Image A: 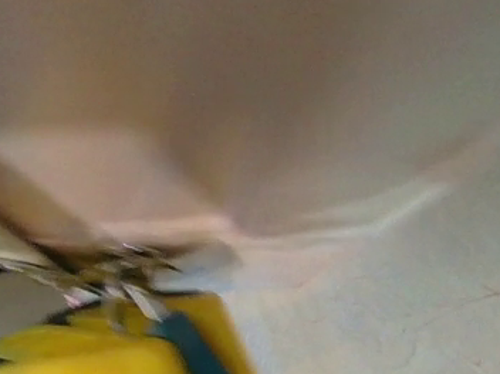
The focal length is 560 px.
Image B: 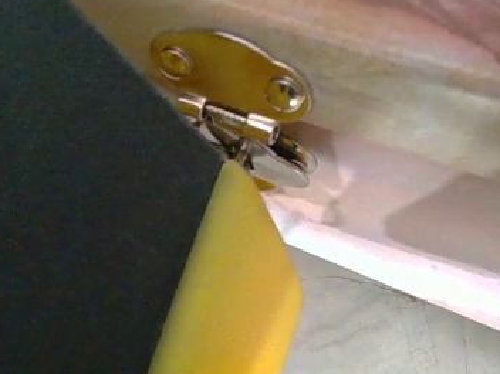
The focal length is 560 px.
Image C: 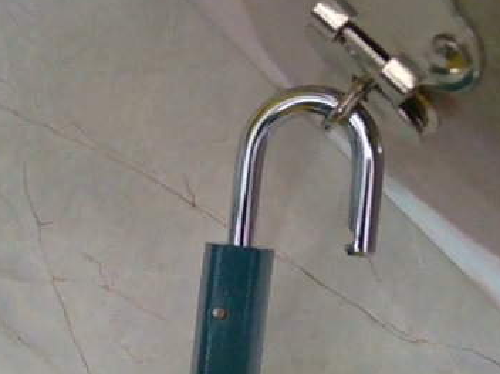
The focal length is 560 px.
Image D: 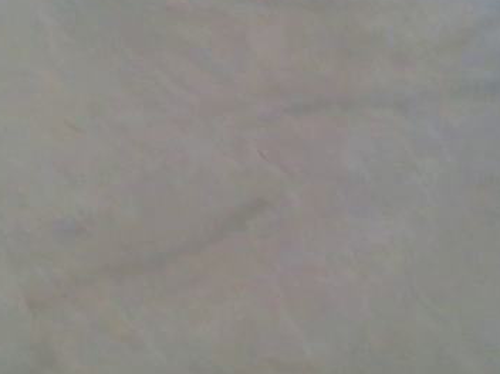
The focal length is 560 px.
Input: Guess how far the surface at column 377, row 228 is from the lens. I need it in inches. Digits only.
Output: 8.1
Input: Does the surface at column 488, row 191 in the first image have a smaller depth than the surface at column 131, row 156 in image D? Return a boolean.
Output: true
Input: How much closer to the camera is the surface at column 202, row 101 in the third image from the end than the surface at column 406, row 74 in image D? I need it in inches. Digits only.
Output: 7.4
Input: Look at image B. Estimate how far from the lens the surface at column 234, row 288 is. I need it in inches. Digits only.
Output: 2.4
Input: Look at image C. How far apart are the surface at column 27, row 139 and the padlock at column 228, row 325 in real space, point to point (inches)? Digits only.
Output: 3.4
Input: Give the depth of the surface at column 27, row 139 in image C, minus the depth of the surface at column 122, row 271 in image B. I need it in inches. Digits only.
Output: 3.5
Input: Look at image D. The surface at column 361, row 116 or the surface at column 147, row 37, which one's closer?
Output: surface at column 361, row 116
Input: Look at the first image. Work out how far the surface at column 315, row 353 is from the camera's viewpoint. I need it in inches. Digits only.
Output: 15.8
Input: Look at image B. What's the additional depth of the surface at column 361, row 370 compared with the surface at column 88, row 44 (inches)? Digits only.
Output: 4.7
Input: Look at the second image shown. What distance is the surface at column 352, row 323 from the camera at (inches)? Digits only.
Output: 6.8
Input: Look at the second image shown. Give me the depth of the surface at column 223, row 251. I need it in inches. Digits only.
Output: 2.3
